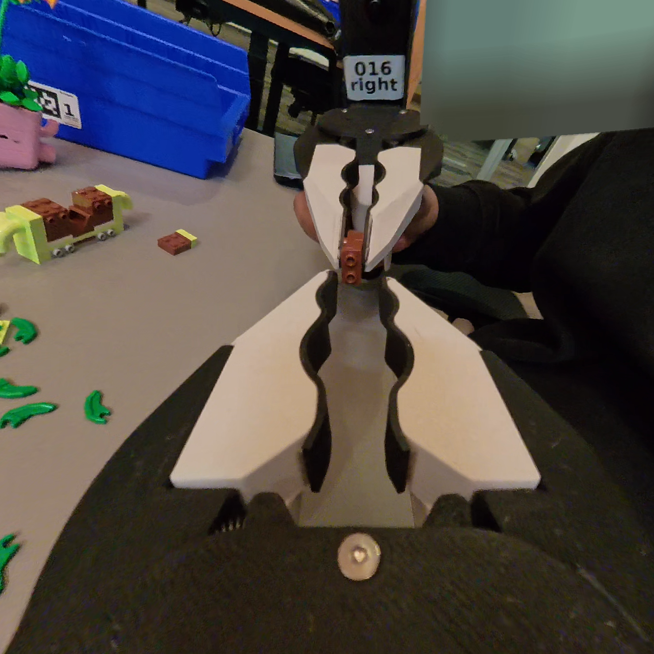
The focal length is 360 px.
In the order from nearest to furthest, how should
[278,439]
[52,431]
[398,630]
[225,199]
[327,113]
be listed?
[398,630] < [278,439] < [52,431] < [327,113] < [225,199]

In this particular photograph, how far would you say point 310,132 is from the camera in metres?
0.229

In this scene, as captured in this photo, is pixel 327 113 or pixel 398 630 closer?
pixel 398 630

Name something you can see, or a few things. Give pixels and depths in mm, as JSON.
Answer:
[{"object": "grey table", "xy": [197, 321], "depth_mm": 249}, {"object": "blue bin", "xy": [133, 81], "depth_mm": 325}]

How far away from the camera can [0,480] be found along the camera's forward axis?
0.526ft

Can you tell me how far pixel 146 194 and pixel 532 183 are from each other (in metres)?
3.536

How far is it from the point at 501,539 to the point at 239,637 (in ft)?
0.121

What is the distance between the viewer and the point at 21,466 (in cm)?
16.5

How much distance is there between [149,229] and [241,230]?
77 mm

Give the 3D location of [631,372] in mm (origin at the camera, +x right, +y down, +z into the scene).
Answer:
(156, 23, 168)

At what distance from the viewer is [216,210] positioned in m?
0.358

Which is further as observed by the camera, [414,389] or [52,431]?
[52,431]

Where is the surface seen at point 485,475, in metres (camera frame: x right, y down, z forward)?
(0.029, 0.027, 0.063)

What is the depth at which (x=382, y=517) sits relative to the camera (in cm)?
18.7

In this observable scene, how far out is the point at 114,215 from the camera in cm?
27.9

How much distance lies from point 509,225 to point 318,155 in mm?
225

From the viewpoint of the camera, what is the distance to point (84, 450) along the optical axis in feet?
0.576

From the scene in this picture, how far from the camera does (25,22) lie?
0.973 feet
